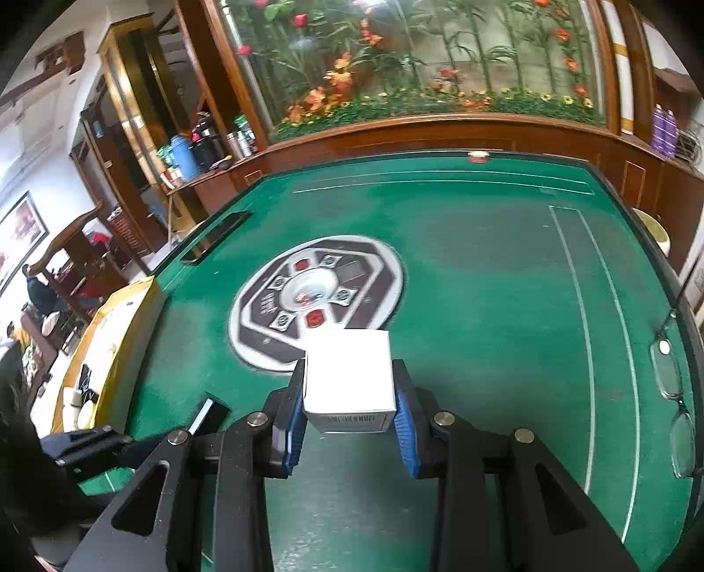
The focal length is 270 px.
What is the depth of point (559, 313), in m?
0.172
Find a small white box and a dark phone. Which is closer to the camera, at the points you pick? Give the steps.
Small white box: pixel (348, 382), depth ≈ 9.6 cm
Dark phone: pixel (206, 245), depth ≈ 43.5 cm
Comparison: 9.6 < 43.5
Answer: small white box
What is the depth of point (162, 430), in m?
0.189
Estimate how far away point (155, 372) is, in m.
0.250
